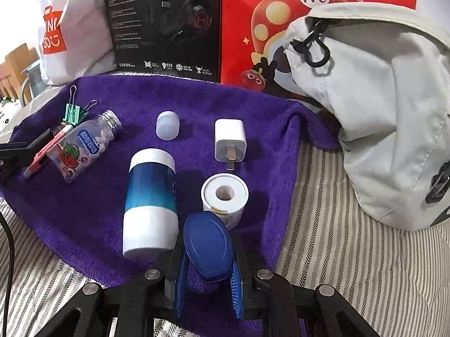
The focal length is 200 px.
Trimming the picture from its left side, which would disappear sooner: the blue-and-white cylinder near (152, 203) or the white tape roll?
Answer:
the blue-and-white cylinder
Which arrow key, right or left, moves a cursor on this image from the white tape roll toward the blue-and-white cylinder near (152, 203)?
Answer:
left
